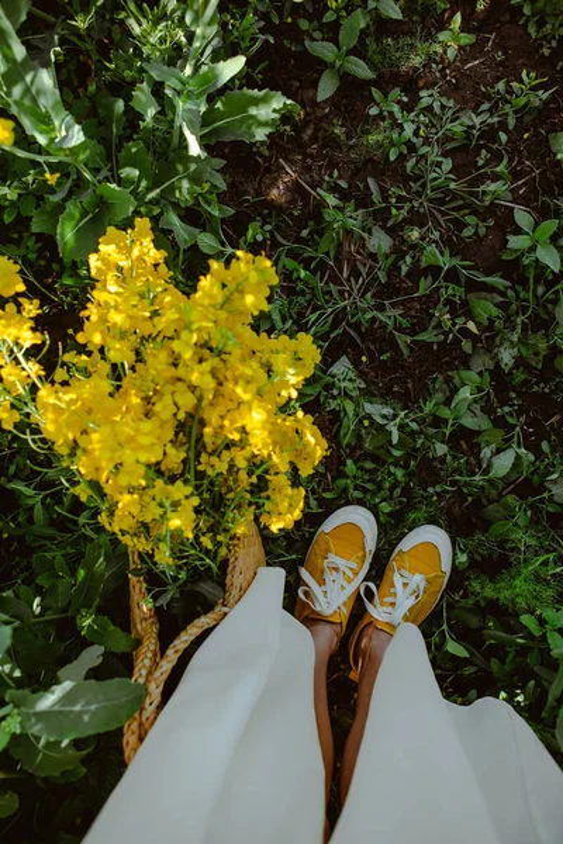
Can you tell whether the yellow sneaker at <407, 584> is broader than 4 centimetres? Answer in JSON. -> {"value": true}
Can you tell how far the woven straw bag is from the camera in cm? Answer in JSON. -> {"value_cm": 105.7}
